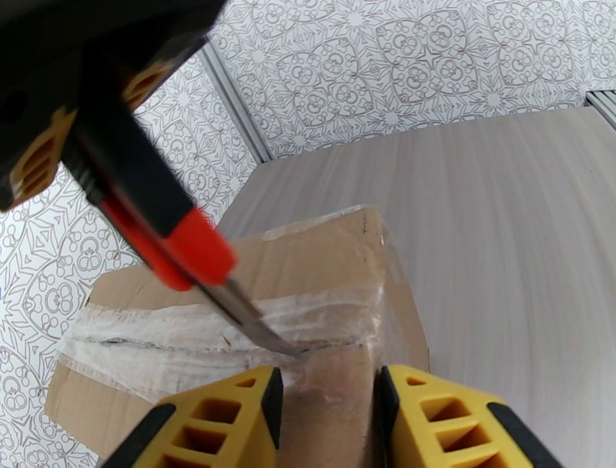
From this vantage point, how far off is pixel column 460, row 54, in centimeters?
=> 48.0 cm
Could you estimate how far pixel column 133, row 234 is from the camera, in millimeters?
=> 76 mm
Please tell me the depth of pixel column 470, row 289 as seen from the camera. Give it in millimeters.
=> 276 mm
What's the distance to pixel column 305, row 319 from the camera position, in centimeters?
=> 11.3 cm
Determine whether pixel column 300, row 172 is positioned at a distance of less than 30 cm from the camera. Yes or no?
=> no
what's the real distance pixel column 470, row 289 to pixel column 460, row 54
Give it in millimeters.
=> 427 mm
